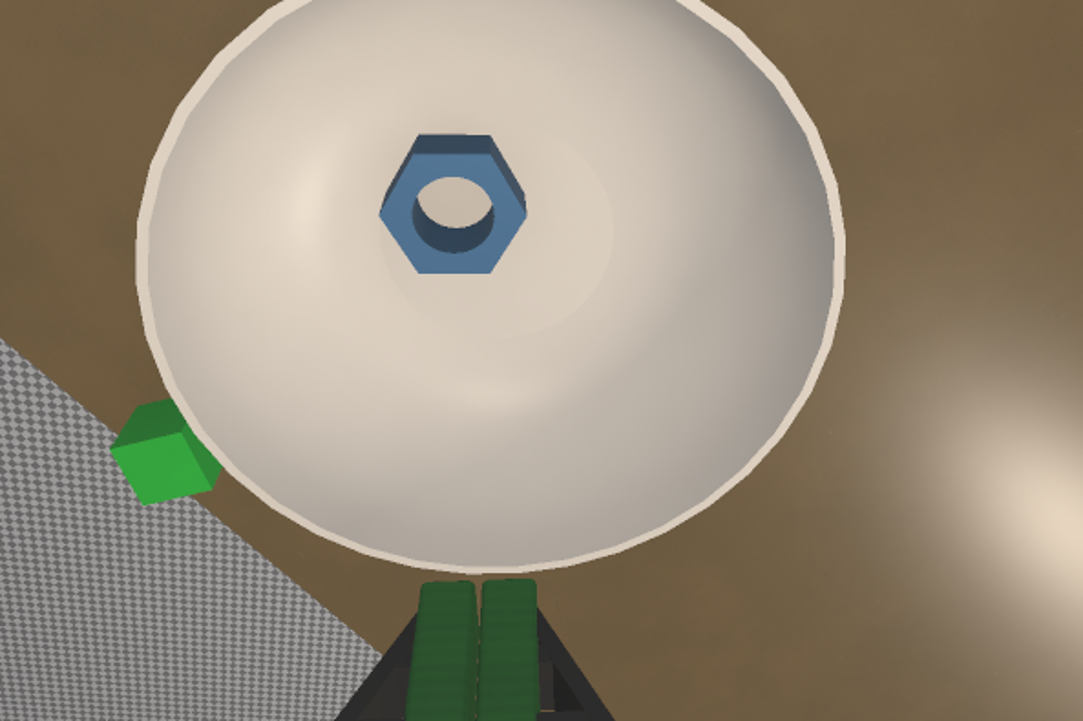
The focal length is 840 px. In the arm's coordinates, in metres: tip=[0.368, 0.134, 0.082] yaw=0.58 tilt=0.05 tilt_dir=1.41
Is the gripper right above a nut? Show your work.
Nut: at (448, 241)
Going straight down, the gripper lands at: (484, 209)
Gap right in the image ≈ -0.012 m
Gap up in the image ≈ -0.005 m
Image right, in the arm's axes = (cos(yaw), sin(yaw)) = (cos(0.58), sin(0.58)) = (0.836, 0.548)
Image up, in the arm's axes = (-sin(yaw), cos(yaw)) = (-0.548, 0.836)
Move = gap right × image right + gap up × image up = -0.012 × (0.836, 0.548) + (-0.005) × (-0.548, 0.836) = (-0.007, -0.011) m
New position = tip + move = (0.368, 0.134) + (-0.007, -0.011) = (0.361, 0.123) m
Length of the move = √((-0.007)² + (-0.011)²) = 0.013 m
Lined up (within 0.02 m)? 0.013 < 0.02, so yes
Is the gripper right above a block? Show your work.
Block: at (163, 455)
Going straight down, the gripper lands at: (484, 209)
Gap right in the image ≈ -0.112 m
Gap up in the image ≈ -0.075 m
Image right, in the arm's axes = (cos(yaw), sin(yaw)) = (cos(0.58), sin(0.58)) = (0.836, 0.548)
Image up, in the arm's axes = (-sin(yaw), cos(yaw)) = (-0.548, 0.836)
Move = gap right × image right + gap up × image up = -0.112 × (0.836, 0.548) + (-0.075) × (-0.548, 0.836) = (-0.053, -0.124) m
New position = tip + move = (0.368, 0.134) + (-0.053, -0.124) = (0.315, 0.010) m
Length of the move = √((-0.053)² + (-0.124)²) = 0.135 m
Lined up (within 0.02 m)? 0.135 ≥ 0.02, so no
